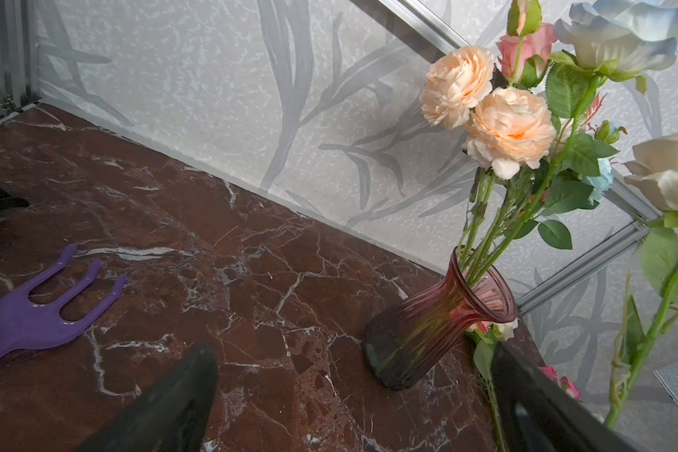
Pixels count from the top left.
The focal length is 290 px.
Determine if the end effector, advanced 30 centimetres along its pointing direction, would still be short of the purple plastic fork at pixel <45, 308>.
no
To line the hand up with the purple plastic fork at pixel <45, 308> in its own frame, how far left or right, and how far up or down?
Go 30.2 centimetres to the left and 13.4 centimetres down.
